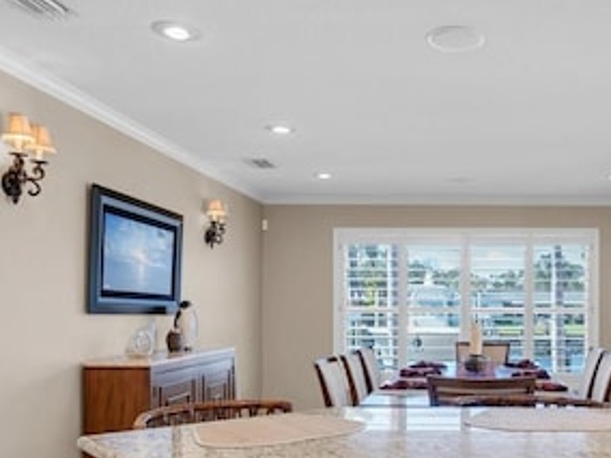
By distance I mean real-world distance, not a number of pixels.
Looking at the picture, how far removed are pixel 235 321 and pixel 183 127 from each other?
7.42 feet

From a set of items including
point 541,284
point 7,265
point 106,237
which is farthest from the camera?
point 541,284

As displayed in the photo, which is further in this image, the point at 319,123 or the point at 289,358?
the point at 289,358

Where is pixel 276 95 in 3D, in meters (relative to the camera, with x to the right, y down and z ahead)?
(-0.13, -0.70, 3.75)

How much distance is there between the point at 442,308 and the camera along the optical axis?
265 inches

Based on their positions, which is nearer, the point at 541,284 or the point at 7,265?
the point at 7,265

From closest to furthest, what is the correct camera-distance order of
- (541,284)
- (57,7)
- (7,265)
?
(57,7), (7,265), (541,284)

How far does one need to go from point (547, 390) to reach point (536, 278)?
7.84 feet

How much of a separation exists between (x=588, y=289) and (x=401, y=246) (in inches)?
77.5

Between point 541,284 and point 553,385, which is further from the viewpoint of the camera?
point 541,284

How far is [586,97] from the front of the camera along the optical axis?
3.44 metres

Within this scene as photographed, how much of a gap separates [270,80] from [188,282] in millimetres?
2245

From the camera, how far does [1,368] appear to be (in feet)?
10.8

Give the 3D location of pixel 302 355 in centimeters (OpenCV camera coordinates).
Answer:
(-1, 130, 687)

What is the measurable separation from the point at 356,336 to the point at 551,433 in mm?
5262

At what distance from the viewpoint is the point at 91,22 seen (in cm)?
297

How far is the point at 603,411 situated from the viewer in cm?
191

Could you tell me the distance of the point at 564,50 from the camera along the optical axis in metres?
2.83

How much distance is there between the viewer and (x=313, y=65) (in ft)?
10.7

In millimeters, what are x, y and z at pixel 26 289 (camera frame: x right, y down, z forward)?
(-1280, 304, 3505)

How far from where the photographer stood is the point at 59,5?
2814mm

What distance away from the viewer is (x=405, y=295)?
6788 mm

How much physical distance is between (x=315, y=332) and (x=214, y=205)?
1.94 metres
